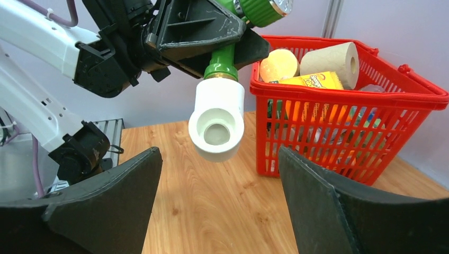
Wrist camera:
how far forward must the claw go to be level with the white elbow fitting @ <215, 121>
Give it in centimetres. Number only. 1.0
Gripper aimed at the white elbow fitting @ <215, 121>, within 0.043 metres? yes
